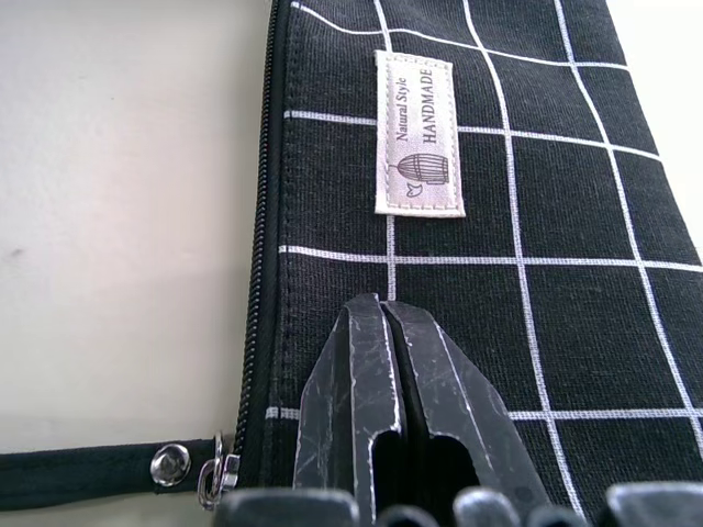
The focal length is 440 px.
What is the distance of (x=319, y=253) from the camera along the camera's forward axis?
0.347 feet

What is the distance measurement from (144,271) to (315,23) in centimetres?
8.6

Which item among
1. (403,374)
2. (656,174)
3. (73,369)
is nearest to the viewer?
(403,374)

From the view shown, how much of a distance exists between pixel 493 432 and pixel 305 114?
91mm

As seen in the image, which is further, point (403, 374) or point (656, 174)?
point (656, 174)

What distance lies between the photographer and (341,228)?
0.109m

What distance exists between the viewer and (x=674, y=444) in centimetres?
10.1

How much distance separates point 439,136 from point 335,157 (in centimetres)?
3.1

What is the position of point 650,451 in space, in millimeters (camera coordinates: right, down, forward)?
(70, 44, 99)

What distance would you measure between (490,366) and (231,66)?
111 millimetres

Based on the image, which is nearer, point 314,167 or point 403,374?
point 403,374

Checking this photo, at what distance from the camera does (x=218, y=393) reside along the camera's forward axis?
0.097 meters

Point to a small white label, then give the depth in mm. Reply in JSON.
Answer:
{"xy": [416, 133], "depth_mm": 121}

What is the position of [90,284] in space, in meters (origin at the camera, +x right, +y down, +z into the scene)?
(-0.062, 0.005, 0.105)

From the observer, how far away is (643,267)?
0.121m

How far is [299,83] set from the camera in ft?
0.391

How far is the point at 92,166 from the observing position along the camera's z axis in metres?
0.116

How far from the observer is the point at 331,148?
116 mm
